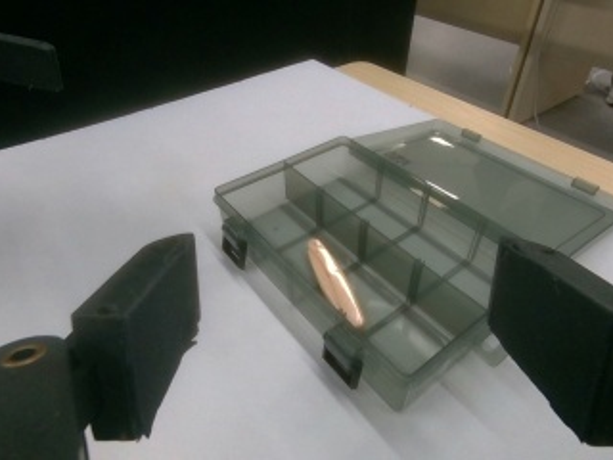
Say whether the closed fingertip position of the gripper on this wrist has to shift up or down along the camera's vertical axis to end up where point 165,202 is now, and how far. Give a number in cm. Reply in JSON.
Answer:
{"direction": "up", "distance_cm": 3.1}

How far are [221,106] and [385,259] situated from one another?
0.322m

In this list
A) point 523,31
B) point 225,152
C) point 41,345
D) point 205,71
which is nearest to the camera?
point 41,345

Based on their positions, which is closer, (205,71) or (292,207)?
(292,207)

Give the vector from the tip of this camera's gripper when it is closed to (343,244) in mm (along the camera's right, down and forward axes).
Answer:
(19, 4, 202)

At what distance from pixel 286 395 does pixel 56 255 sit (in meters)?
0.216

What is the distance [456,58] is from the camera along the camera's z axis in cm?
218.8

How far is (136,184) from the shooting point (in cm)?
38.7

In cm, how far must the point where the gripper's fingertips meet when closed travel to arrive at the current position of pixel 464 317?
15.5

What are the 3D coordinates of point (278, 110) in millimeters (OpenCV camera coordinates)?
(-33, -142, 494)

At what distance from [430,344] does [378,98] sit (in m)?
0.347

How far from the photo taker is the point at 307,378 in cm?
23.9

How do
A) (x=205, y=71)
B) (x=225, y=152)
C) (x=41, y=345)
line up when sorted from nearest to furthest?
(x=41, y=345) → (x=225, y=152) → (x=205, y=71)

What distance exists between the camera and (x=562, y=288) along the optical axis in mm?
75

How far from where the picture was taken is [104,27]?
0.656m

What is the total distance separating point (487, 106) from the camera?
1.773 metres

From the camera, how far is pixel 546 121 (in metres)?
1.688

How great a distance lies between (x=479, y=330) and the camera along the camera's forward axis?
0.216 metres

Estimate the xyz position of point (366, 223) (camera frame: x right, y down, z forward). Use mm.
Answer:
(40, -5, 278)

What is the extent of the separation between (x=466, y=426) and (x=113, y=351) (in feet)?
0.685

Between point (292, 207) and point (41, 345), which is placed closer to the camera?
point (41, 345)

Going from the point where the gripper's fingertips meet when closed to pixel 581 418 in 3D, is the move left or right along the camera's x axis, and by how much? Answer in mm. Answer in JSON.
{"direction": "right", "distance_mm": 38}

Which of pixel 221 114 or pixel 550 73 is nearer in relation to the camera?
pixel 221 114

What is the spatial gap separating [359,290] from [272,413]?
0.328 ft

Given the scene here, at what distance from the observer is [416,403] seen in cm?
22.7

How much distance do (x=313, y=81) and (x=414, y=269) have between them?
37.2 cm

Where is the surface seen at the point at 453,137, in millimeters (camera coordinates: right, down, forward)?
(148, -94, 421)
